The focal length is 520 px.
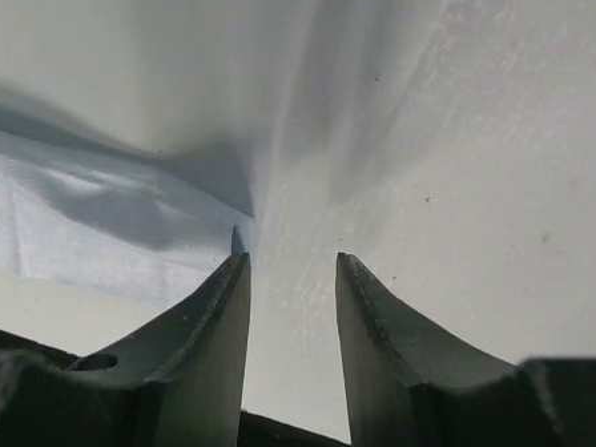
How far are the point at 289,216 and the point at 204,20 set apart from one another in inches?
2.59

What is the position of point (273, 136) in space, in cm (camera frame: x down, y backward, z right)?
(-2.6, -15.5, -0.7)

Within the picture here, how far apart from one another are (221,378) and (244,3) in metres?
0.094

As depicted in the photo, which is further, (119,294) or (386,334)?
(119,294)

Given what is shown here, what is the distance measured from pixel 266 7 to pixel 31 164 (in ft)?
0.315

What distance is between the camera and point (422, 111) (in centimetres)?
14.4

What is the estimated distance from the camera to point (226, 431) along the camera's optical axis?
10.0 cm

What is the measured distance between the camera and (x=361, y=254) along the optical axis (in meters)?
0.177

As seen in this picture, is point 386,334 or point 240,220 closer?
point 386,334

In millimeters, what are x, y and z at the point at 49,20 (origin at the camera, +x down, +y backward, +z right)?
(-57, -142, -69)

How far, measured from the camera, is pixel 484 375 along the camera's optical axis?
2.63 inches

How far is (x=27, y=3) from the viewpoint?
14.0 centimetres

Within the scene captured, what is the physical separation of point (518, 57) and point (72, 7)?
120mm

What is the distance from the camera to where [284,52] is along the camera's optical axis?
0.140 meters

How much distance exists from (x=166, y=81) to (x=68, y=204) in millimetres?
62

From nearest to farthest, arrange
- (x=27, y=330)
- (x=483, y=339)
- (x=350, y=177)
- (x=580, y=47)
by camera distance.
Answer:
(x=580, y=47) → (x=350, y=177) → (x=483, y=339) → (x=27, y=330)

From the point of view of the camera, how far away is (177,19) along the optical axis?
13.8 centimetres

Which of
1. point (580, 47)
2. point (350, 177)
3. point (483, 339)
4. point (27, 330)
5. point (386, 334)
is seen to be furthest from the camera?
point (27, 330)

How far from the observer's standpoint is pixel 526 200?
6.16 inches

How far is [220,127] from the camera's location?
0.509 feet

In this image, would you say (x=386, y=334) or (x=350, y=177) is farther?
(x=350, y=177)

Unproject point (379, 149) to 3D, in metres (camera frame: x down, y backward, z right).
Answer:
(-0.022, -0.153, 0.024)

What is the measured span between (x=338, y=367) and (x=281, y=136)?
104 millimetres
